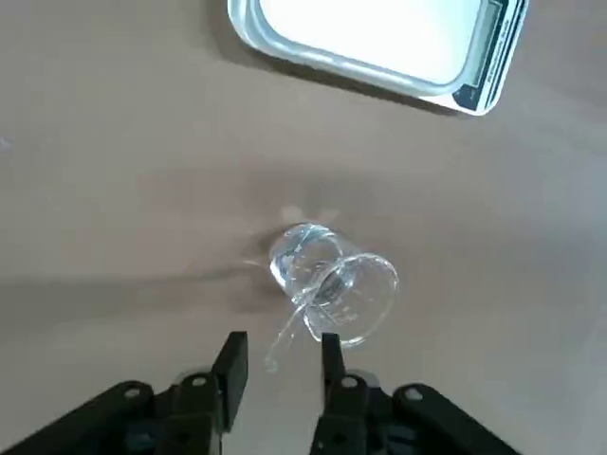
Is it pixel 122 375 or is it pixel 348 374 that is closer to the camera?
pixel 348 374

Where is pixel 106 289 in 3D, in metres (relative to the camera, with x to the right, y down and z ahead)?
(-0.118, 0.034, 0.217)

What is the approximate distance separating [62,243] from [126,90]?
0.09m

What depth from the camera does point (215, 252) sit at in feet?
0.78

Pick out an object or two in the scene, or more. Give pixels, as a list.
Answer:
- small beaker (333, 288)
- thin glass rod (290, 327)

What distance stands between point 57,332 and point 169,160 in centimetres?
12.0

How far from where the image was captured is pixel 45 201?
191 millimetres

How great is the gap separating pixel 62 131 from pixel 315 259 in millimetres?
159

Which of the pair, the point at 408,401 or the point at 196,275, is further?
the point at 196,275

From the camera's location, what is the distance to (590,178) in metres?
0.38

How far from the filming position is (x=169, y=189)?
21.5cm

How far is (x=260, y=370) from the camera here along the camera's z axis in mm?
281

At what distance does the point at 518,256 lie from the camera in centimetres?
36.9

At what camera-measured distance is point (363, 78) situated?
0.21 metres

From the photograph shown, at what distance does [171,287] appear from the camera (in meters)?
0.23

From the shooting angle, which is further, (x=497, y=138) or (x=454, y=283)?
(x=454, y=283)

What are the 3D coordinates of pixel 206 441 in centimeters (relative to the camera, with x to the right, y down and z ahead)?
(-2.2, 4.7, 8.3)

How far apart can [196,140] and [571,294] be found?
1.496 ft
